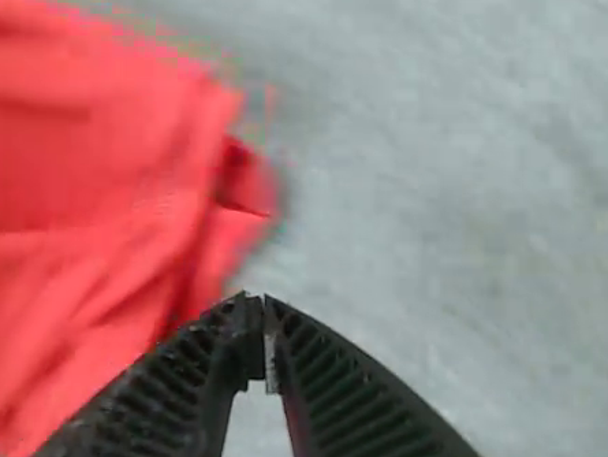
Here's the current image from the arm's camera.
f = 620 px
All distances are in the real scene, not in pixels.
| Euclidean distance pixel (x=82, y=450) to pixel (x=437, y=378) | 15.9 centimetres |
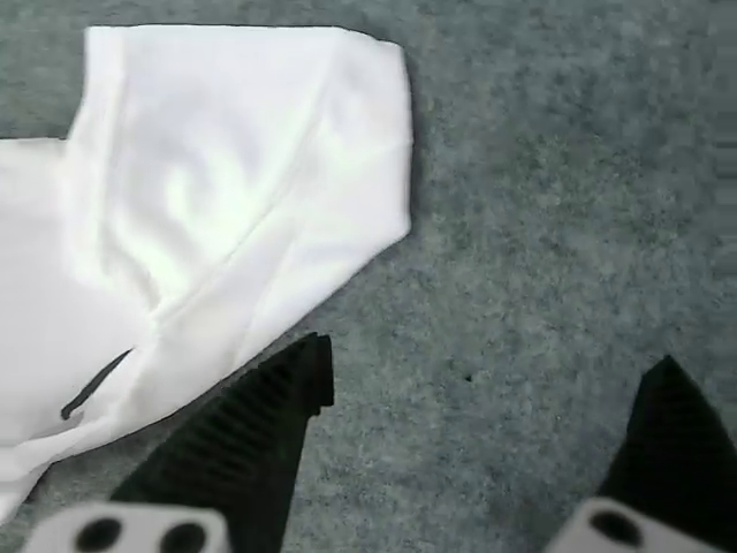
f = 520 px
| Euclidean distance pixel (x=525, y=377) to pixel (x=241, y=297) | 13.7 centimetres |
